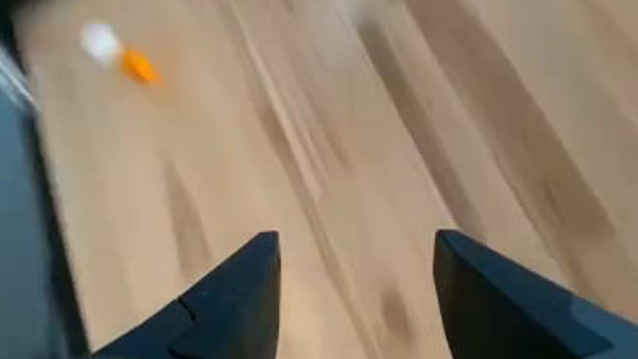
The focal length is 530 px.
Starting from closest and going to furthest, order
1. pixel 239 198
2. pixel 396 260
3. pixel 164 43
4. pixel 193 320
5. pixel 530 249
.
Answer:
pixel 193 320 < pixel 530 249 < pixel 396 260 < pixel 239 198 < pixel 164 43

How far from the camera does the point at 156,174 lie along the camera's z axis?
17.81 inches

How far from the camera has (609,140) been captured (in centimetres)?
34.3

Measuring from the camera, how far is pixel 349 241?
386 mm

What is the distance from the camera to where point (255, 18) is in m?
0.453

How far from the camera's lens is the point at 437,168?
1.233ft

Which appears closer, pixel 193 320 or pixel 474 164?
pixel 193 320

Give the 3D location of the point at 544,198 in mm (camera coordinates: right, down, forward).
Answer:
(149, 13, 349)

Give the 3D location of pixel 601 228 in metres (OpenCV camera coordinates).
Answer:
(0.179, 0.031, 0.334)

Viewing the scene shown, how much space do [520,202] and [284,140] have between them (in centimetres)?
18.1

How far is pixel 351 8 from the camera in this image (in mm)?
424

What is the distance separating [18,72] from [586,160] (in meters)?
0.523

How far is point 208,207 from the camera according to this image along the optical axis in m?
0.430

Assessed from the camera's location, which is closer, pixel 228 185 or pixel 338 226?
pixel 338 226

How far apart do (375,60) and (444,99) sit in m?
0.063

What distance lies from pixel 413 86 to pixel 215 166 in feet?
0.565

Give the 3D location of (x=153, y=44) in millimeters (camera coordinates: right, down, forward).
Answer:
(-154, -125, 483)

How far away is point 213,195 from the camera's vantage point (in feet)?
1.413

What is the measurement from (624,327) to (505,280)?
0.059 ft

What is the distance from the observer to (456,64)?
0.387 metres

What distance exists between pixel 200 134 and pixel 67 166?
14.1 centimetres

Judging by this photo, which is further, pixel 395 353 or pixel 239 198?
pixel 239 198

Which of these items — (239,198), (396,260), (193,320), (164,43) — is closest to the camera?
(193,320)
